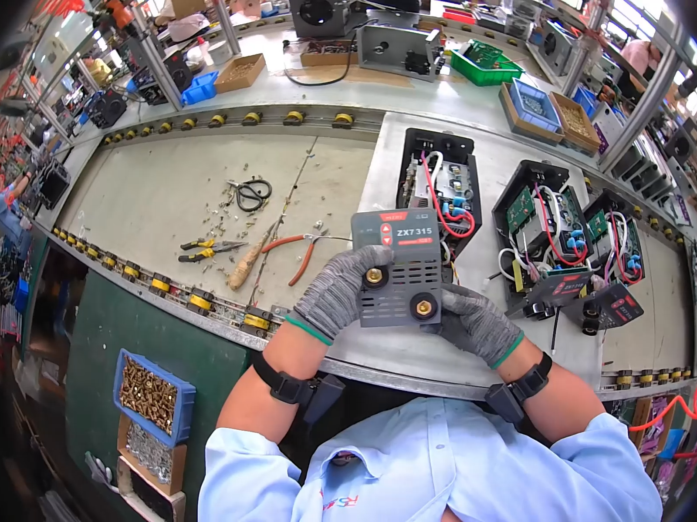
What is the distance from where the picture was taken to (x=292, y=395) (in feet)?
0.96

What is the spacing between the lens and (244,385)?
0.30m

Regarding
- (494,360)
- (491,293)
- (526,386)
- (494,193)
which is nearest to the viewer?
(526,386)

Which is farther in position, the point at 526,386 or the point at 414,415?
the point at 414,415

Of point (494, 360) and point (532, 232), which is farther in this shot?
point (532, 232)

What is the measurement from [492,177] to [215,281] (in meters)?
0.68

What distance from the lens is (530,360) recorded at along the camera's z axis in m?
0.29

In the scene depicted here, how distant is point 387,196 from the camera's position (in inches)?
21.02

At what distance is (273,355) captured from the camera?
30.6 centimetres

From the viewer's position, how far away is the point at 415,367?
0.40 metres

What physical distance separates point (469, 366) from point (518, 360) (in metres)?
0.11

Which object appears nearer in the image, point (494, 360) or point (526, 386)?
point (526, 386)

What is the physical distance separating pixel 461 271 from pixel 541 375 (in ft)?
0.78

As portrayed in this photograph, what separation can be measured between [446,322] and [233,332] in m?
0.36

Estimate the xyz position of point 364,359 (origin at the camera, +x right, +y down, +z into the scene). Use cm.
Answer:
(2.5, 15.8, 41.0)

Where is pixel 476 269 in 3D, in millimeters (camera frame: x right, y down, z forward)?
(235, 15, 452)

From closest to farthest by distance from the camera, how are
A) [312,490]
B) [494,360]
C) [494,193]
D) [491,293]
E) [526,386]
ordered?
[312,490] < [526,386] < [494,360] < [491,293] < [494,193]

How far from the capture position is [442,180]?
0.37 m

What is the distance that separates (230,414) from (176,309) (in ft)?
0.94

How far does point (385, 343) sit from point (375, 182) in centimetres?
32.5

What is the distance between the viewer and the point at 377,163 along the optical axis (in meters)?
0.56

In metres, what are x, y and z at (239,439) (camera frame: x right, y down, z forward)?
(-0.135, 0.218, 0.254)

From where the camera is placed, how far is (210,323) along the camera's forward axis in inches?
17.45
